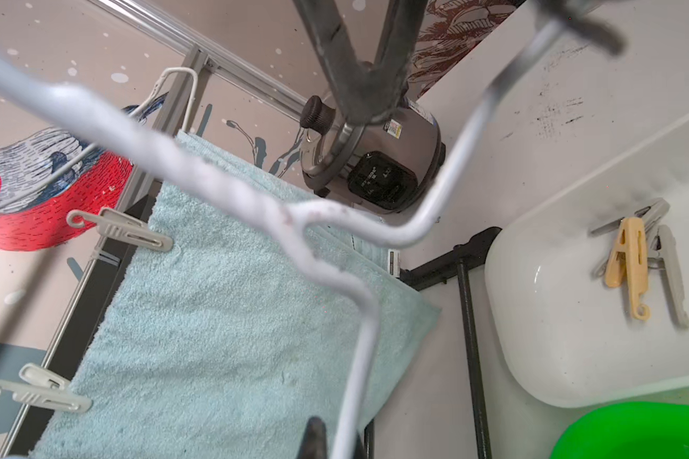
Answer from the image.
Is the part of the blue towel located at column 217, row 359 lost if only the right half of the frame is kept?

yes

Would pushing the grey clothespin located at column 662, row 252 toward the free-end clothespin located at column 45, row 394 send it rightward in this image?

no

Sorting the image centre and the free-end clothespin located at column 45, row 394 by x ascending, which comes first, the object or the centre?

the object

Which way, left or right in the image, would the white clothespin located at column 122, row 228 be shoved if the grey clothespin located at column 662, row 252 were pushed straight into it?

left

